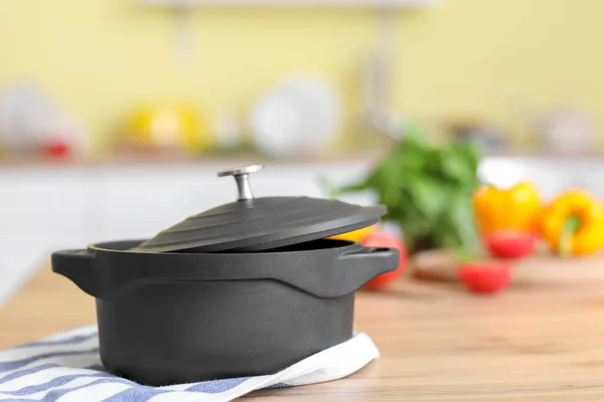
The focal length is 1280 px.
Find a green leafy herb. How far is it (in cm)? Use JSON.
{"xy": [426, 191], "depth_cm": 166.0}
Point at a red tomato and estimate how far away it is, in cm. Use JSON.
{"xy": [389, 243], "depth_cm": 161.2}
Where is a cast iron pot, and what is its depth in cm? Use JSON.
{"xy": [218, 307], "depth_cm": 104.8}
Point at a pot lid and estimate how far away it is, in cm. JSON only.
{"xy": [262, 221], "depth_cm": 106.2}
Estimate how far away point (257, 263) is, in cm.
103.8
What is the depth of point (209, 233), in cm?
106.2
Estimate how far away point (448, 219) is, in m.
1.688
